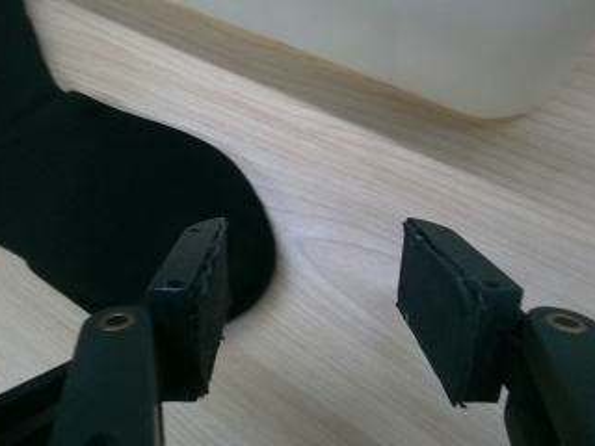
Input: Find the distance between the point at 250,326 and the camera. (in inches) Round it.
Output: 6
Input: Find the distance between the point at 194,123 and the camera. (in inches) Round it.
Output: 7
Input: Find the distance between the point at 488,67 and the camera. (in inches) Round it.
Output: 5
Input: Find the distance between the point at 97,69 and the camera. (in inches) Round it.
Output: 8
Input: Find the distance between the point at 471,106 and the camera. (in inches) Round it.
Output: 6
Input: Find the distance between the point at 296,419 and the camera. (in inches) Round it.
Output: 6
